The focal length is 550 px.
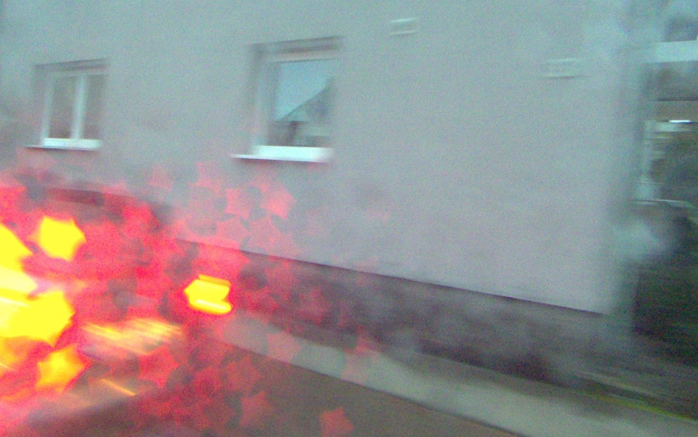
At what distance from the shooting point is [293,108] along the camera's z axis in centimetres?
662

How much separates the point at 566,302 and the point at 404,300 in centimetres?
133

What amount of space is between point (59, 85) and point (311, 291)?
6.65 m

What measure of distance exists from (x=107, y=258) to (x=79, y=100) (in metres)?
6.72

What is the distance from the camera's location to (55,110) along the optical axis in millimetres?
9011

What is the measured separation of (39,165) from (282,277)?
215 inches

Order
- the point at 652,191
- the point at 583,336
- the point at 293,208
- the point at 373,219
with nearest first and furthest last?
the point at 583,336 → the point at 373,219 → the point at 293,208 → the point at 652,191

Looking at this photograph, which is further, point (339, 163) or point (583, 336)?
point (339, 163)

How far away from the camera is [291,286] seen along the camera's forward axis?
203 inches

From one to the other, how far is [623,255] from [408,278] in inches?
71.9

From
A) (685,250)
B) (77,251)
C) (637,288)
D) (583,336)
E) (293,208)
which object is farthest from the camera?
(637,288)

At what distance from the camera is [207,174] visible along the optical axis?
22.1ft

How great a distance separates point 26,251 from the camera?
8.49ft

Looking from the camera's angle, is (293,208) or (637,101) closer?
(637,101)

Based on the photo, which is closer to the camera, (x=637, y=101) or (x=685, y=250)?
(x=637, y=101)

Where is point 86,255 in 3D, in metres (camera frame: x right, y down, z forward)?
(-1.40, 0.19, 2.83)

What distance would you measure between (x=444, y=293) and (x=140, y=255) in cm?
302

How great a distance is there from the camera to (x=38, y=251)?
2.64m

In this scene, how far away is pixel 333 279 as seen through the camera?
5193 mm

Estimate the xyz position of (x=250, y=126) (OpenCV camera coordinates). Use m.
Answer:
(-1.19, -1.06, 6.58)

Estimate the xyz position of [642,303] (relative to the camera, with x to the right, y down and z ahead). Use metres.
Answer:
(3.08, 0.86, 6.15)

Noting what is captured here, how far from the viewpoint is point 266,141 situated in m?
6.63

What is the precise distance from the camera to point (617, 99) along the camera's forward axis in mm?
4608
